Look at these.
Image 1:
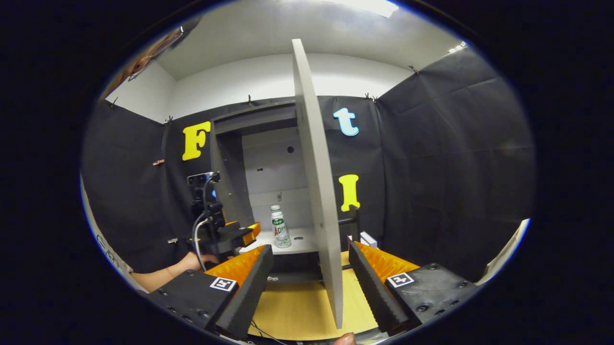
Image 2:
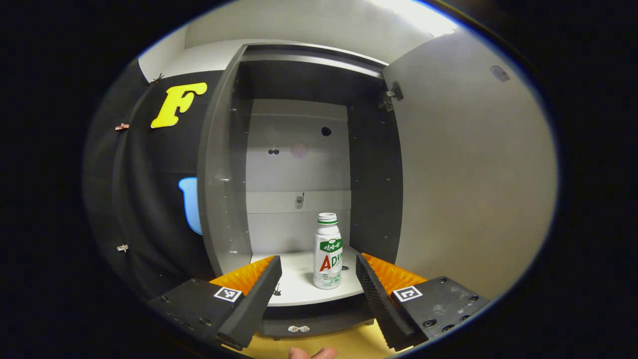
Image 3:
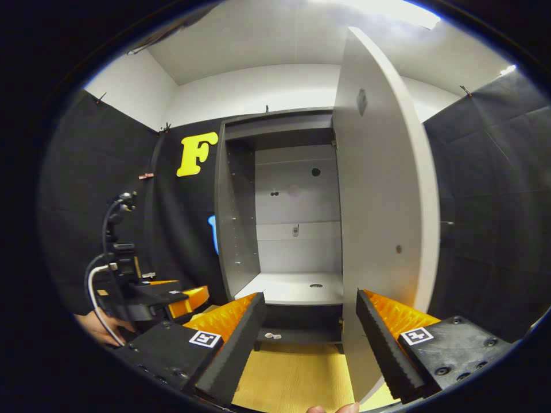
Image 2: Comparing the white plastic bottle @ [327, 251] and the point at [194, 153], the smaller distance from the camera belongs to the white plastic bottle @ [327, 251].
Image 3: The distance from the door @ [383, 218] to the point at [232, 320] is 164 mm.
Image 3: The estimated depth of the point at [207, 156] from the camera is 901 mm.
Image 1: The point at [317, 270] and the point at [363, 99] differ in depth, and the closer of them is the point at [317, 270].
